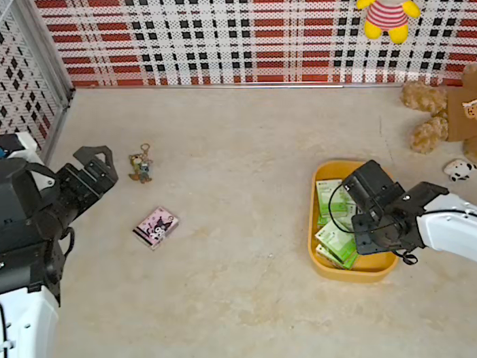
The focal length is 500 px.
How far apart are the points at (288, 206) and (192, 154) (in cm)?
25.2
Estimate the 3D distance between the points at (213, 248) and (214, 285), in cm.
7.5
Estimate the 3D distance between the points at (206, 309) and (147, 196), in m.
0.285
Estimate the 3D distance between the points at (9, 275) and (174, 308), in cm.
42.4
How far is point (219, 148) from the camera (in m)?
1.125
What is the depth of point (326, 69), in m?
1.280
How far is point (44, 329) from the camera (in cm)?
49.5
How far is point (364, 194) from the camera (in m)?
0.740
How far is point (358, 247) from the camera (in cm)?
82.2
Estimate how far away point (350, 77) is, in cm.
128.5
